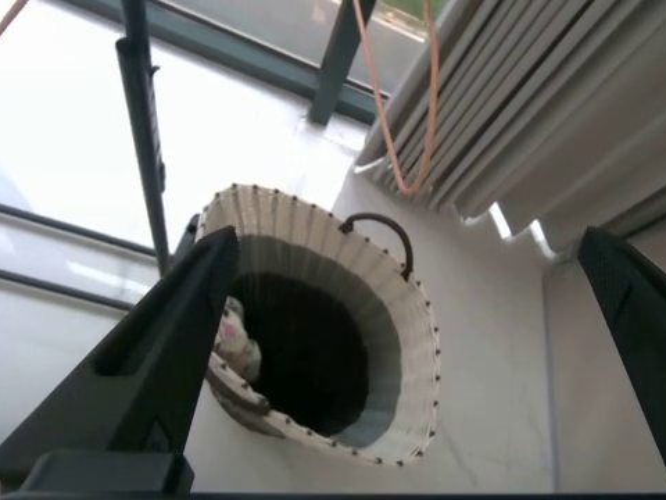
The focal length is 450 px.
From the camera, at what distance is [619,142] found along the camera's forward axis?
3.691 feet

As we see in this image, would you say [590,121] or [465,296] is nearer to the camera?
[590,121]

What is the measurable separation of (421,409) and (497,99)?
2.535ft

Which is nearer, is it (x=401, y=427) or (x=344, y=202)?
(x=401, y=427)

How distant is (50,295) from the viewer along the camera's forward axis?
107.5 cm

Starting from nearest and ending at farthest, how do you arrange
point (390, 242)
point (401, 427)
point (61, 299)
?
point (401, 427)
point (61, 299)
point (390, 242)

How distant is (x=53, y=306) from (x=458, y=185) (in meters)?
1.125

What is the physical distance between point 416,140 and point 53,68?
1.035m

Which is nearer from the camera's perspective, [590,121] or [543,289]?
[590,121]

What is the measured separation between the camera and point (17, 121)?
1.213m

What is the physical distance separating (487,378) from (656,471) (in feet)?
1.568

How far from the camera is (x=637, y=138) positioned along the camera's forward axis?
1.084m

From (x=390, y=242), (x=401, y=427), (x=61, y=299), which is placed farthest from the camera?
(x=390, y=242)

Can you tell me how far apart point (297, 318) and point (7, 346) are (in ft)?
2.044

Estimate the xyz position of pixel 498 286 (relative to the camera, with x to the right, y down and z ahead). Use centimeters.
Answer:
(57.2, 12.5, 148.0)

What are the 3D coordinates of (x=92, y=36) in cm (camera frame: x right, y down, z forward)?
(-70.4, -62.9, 136.9)

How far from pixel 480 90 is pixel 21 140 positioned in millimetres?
1170

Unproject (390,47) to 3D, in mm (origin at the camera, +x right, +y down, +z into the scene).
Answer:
(173, -590, 1288)

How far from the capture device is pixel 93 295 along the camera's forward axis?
3.577 ft

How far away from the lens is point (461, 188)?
1.361 m

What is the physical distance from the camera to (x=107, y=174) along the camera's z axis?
1.230 m

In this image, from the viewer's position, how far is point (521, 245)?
60.75 inches

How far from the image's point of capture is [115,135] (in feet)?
4.189
